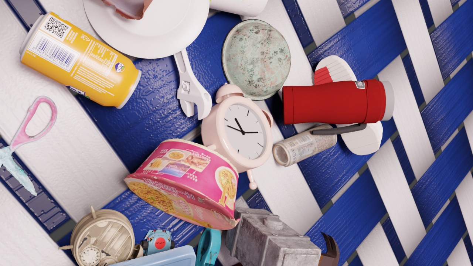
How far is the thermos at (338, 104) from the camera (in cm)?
66.3
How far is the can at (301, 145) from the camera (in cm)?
70.7
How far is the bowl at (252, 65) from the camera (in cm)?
64.9
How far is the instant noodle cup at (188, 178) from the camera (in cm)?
52.8
